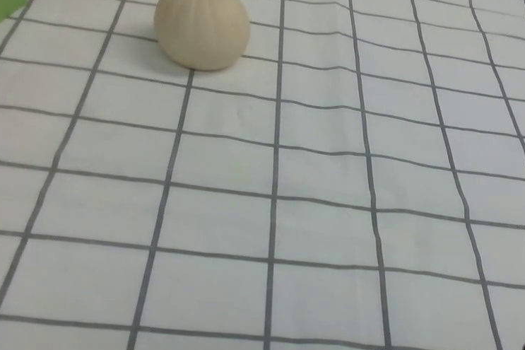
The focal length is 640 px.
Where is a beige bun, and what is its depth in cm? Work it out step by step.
Pixel: (201, 25)
Endpoints: (154, 26), (249, 26)
Apparent span = 249 - 154 = 95 px
Actual span ~ 5.1 cm
Depth = focal length * actual span / apparent span = 640 * 5.1 / 95 = 34.4 cm
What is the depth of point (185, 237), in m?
0.27
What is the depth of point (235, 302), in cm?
25.4
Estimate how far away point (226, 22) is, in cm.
34.3
